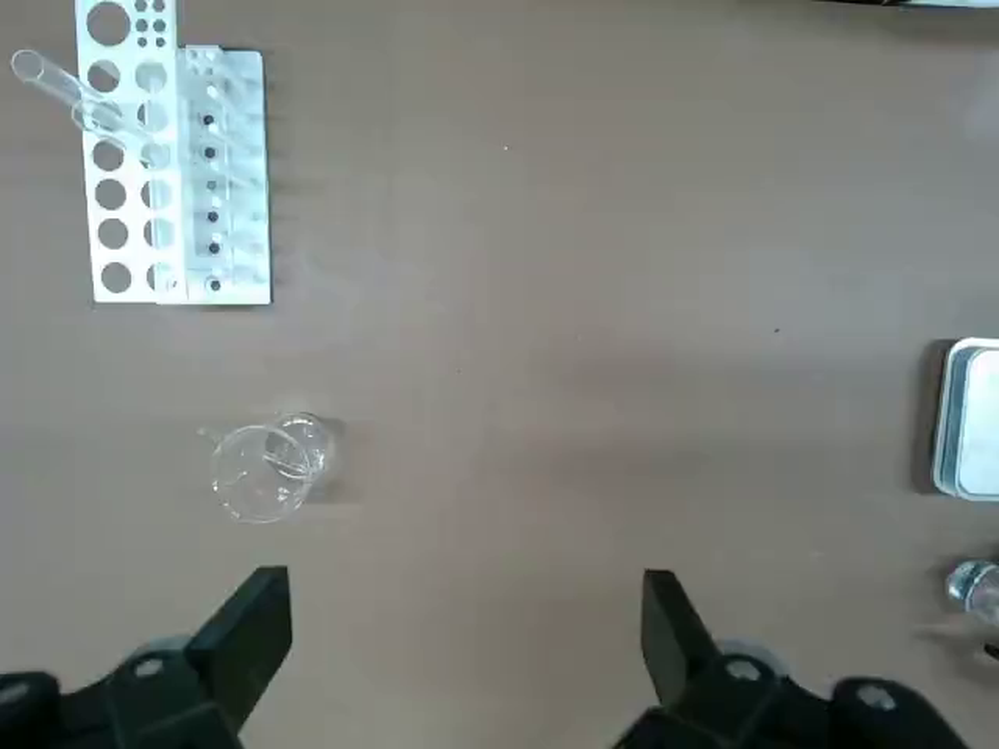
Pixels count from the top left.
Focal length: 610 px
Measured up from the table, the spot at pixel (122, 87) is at 3 inches.
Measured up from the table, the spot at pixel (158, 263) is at 4 inches.
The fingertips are 16 inches off the table.
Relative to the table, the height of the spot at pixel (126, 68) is 3 inches.
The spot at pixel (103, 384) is 0 inches above the table.
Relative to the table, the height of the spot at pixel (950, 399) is 1 inch.
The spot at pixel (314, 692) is 0 inches above the table.
